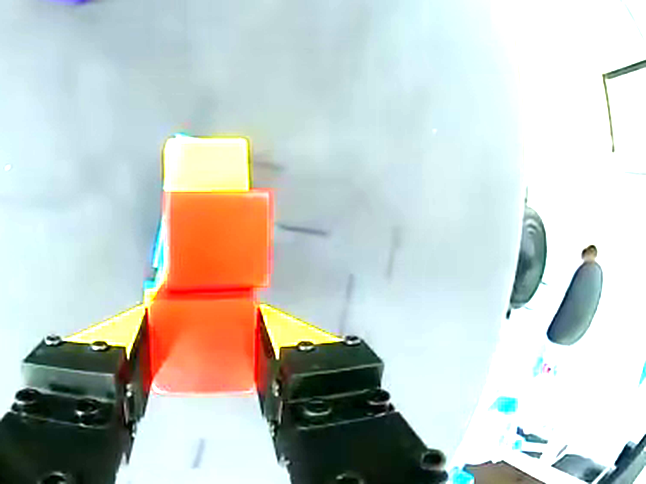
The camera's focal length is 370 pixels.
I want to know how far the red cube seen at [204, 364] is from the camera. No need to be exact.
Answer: 10 centimetres
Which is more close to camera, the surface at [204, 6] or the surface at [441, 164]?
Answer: the surface at [204, 6]
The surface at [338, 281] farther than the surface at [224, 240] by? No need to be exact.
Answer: 15 centimetres
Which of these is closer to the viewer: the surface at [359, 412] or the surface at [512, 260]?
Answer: the surface at [359, 412]
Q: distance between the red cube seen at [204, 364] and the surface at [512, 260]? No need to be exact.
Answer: 33 centimetres
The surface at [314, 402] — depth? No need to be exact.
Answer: 8 centimetres
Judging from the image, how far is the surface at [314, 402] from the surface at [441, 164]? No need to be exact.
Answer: 25 centimetres
